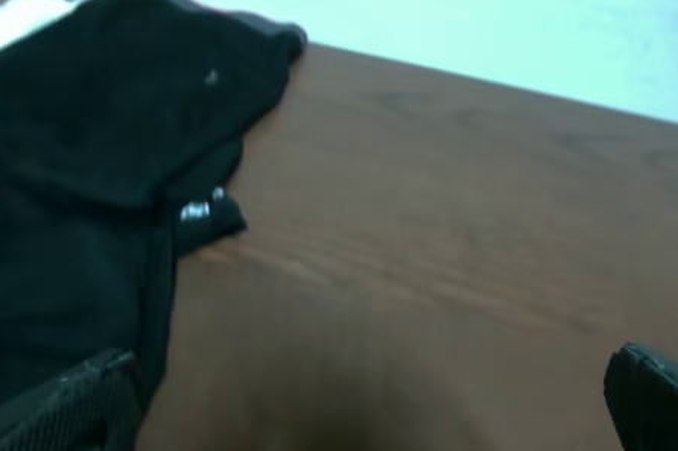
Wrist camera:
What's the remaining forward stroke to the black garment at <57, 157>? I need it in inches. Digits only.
8.8
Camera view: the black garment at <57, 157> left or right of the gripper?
left
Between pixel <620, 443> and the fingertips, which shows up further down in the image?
pixel <620, 443>
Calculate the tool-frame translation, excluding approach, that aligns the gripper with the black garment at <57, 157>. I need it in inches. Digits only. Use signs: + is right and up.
-8.1, -1.7
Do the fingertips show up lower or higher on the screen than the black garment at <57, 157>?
lower
